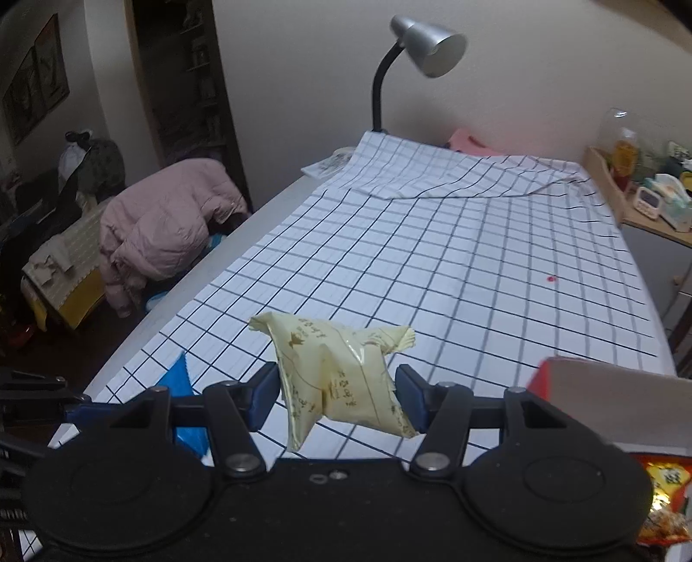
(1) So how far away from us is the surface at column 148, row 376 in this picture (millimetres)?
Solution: It's 355 mm away.
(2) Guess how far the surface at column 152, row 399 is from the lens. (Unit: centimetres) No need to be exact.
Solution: Estimated at 8 cm.
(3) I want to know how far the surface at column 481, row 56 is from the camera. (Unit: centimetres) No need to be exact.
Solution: Somewhere near 66 cm.
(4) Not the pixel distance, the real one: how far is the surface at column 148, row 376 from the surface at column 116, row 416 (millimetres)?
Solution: Just about 354 mm.
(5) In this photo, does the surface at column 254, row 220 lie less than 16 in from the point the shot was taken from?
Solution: no
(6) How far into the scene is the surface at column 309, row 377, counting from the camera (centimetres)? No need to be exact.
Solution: Depth: 12 cm.
